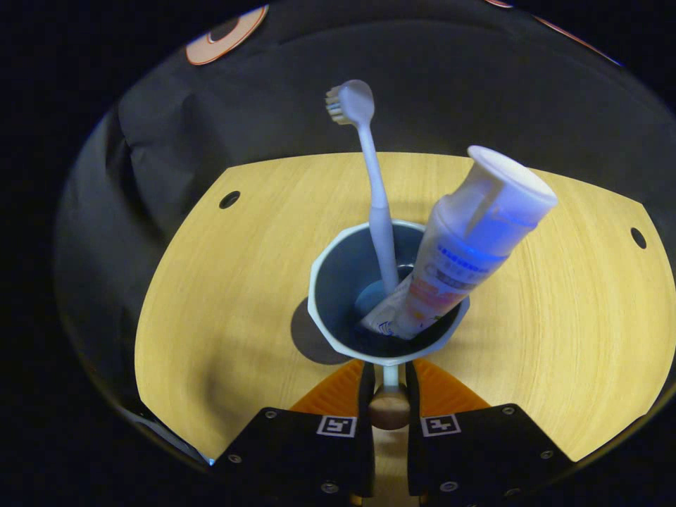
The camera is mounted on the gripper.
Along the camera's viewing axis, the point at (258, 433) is 5 cm out.
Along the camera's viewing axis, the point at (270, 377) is 25 cm out.
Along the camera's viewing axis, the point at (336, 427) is 6 cm out.
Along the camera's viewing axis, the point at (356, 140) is 39 cm out.
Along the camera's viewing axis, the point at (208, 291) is 34 cm out.
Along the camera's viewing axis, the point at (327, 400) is 8 cm out.
